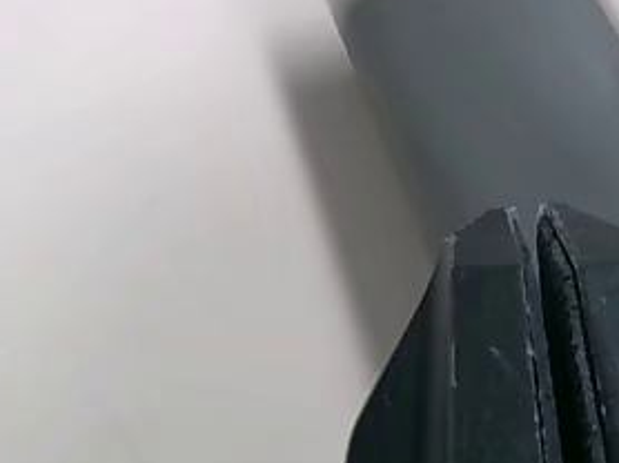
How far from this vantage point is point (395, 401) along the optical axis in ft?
0.22

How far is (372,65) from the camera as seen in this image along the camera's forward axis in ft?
0.61

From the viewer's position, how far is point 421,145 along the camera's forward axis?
0.17m

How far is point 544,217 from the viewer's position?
0.08 metres

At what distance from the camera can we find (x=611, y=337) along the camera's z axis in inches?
2.62

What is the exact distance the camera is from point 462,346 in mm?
69

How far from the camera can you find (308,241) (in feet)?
0.64

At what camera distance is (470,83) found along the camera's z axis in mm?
176

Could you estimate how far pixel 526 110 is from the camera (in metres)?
0.17
